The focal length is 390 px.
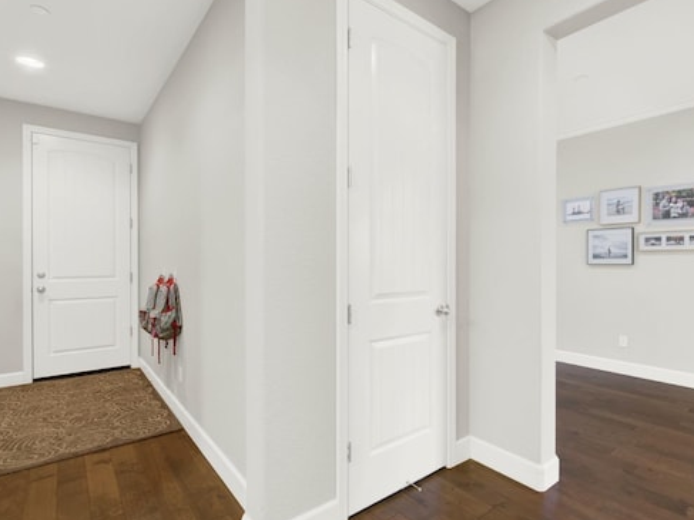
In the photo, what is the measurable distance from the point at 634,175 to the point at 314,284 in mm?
3960

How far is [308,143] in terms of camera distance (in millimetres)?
1708

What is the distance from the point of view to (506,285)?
2.18 meters

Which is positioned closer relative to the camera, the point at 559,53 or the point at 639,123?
the point at 559,53

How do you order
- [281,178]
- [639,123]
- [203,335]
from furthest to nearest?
[639,123] > [203,335] > [281,178]

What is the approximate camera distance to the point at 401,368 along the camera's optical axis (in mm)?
2054

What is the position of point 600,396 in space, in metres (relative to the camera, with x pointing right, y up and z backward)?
(2.25, -1.21, -3.34)

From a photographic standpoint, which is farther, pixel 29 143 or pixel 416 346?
pixel 29 143

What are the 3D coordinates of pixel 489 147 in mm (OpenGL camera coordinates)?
(843, 660, -2271)

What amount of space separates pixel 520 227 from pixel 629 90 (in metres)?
2.30

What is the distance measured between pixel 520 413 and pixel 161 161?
3371mm

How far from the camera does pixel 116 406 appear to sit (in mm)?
3328

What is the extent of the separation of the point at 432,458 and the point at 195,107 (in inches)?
104

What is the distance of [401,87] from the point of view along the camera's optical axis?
2049 millimetres

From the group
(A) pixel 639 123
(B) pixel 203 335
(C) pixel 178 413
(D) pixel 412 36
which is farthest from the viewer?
(A) pixel 639 123

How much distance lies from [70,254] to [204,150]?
8.75 feet

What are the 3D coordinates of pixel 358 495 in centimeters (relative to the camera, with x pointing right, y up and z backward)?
(6, -112, -187)

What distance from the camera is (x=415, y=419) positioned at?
2.12 metres

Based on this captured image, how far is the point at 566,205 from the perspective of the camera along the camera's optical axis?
453 cm

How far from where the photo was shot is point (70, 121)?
4.24 metres

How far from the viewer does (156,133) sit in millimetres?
3760

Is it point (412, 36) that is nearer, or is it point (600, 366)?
point (412, 36)

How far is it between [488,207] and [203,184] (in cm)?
176
